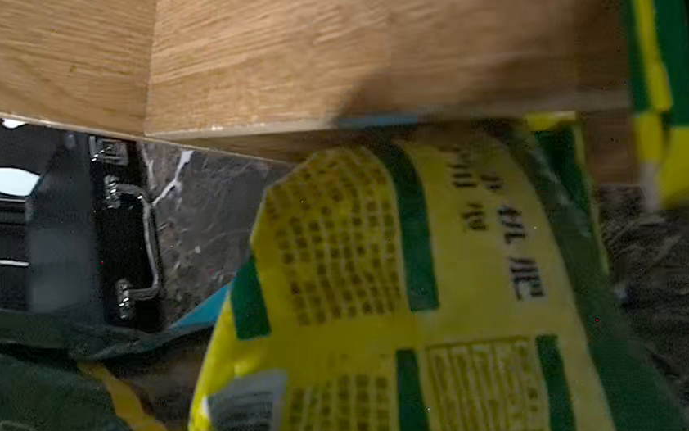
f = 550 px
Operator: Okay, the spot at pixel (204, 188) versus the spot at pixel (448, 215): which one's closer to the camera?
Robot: the spot at pixel (448, 215)
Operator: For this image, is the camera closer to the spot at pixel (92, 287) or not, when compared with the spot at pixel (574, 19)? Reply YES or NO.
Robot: NO
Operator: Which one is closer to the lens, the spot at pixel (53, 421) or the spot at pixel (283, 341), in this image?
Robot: the spot at pixel (283, 341)
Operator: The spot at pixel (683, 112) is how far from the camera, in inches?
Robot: 3.0 in
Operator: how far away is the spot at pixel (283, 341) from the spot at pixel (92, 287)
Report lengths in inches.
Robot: 17.3 in
